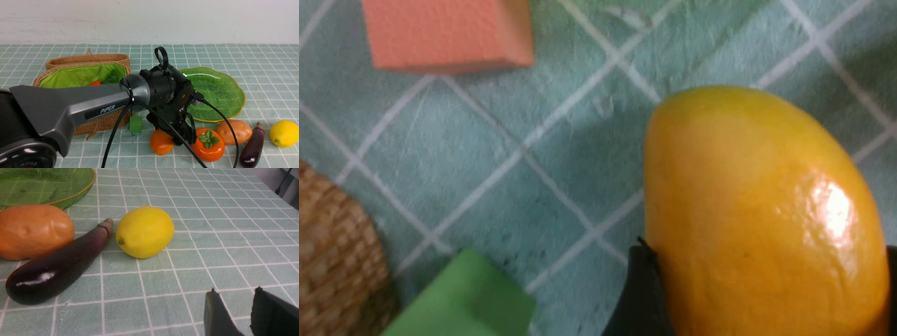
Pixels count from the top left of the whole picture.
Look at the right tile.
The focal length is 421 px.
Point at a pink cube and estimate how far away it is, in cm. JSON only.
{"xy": [448, 35], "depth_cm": 10.9}
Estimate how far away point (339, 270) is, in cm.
13.9
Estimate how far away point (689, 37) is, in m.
0.138
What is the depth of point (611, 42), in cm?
14.1
